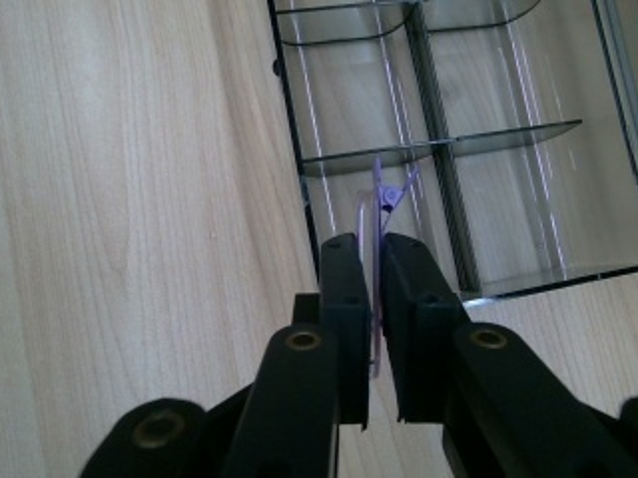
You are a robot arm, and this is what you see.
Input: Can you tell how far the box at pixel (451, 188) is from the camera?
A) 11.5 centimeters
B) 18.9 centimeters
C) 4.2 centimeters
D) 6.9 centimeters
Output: B
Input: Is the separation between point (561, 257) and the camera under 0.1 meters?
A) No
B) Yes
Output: A
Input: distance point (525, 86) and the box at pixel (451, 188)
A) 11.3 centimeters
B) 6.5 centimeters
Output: B
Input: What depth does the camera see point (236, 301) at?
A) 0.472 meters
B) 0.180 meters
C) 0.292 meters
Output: B
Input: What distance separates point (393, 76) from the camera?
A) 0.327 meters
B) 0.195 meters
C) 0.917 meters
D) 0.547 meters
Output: B
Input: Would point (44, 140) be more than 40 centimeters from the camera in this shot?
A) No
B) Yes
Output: A
